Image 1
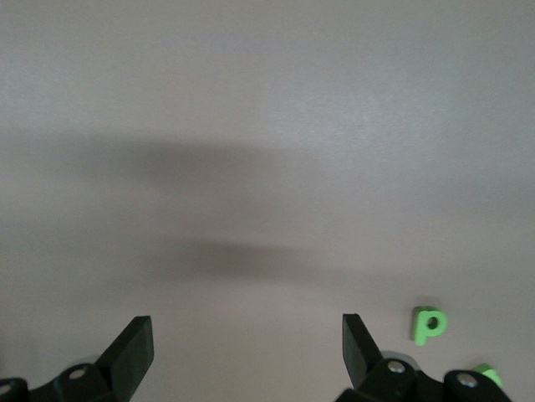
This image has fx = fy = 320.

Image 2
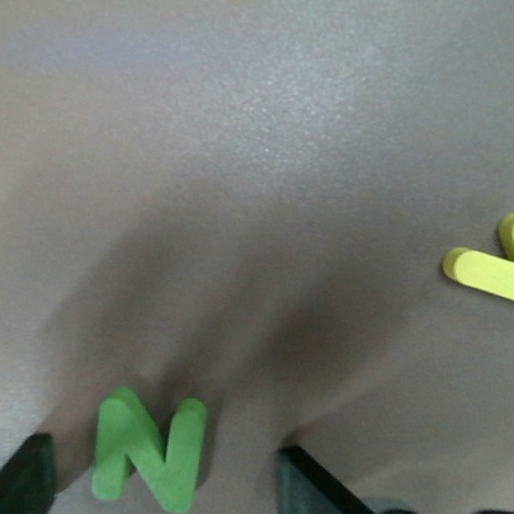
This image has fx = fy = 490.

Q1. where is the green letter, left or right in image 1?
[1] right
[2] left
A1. [1]

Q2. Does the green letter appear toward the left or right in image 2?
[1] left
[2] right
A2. [1]

